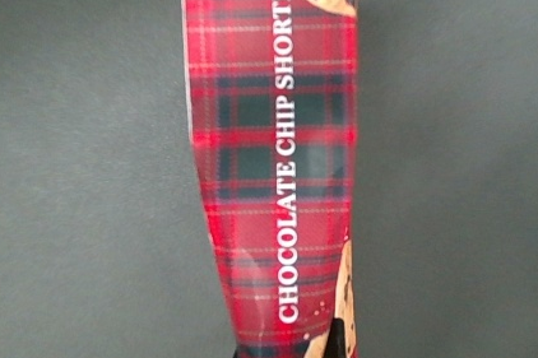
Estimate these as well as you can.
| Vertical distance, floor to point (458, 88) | 0 millimeters |
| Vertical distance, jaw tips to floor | 74 millimeters |
